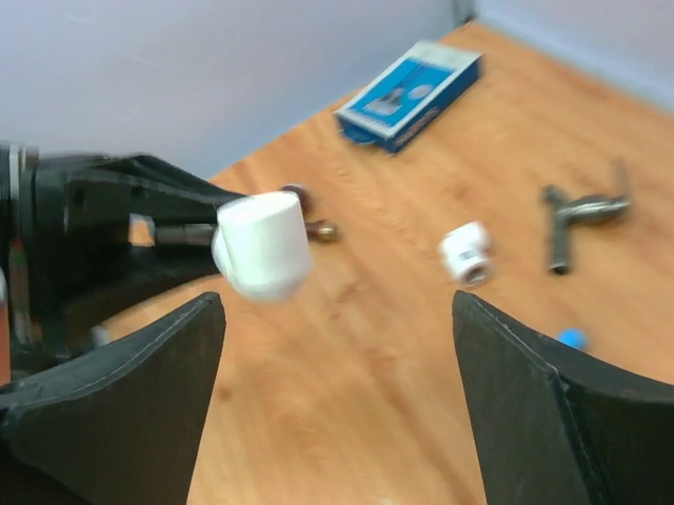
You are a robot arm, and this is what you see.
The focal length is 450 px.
Relative to the camera, the surface at (x=626, y=244) sits at a depth of 17 inches.
In this image, the depth of the surface at (x=258, y=259) is roughly 7 inches.
The surface at (x=45, y=125) is at a depth of 24 inches.
The camera is separated from the surface at (x=400, y=21) by 29 inches.
The depth at the surface at (x=266, y=40) is 26 inches.
